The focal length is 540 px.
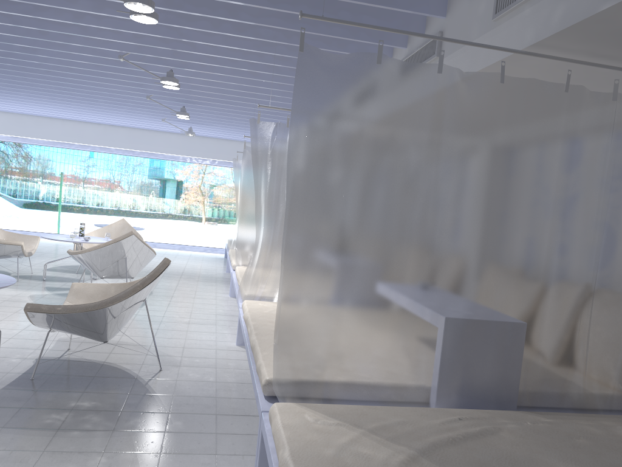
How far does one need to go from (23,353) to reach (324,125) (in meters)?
2.76

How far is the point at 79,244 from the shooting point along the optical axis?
6486 millimetres

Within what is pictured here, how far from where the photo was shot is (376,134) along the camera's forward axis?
2317 millimetres

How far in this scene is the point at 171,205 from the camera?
13053 mm

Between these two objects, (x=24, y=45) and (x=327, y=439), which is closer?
(x=327, y=439)

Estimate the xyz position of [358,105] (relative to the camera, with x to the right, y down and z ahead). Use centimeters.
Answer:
(20, -54, 229)

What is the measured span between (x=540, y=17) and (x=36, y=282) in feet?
19.4

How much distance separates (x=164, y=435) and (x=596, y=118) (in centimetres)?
256

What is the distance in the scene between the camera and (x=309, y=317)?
7.62 feet

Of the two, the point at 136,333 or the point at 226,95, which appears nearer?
the point at 136,333

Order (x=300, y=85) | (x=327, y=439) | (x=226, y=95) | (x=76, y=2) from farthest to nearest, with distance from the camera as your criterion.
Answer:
(x=226, y=95) → (x=76, y=2) → (x=300, y=85) → (x=327, y=439)

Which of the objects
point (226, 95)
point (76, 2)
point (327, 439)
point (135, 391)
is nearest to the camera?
point (327, 439)

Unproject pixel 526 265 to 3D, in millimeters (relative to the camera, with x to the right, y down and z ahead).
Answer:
(993, 147, 2483)

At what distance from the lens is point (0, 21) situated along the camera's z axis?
451 cm

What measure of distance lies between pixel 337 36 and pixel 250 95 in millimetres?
2837

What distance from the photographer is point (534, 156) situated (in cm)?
244

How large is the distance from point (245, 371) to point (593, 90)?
2805mm

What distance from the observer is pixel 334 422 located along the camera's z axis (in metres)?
1.99

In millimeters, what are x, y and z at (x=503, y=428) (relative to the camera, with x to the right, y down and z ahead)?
(745, 755, 2081)

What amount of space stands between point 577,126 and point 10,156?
12867 millimetres

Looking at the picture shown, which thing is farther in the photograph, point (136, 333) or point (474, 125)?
point (136, 333)

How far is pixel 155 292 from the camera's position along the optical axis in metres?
6.38

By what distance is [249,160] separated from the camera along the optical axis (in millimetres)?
6579
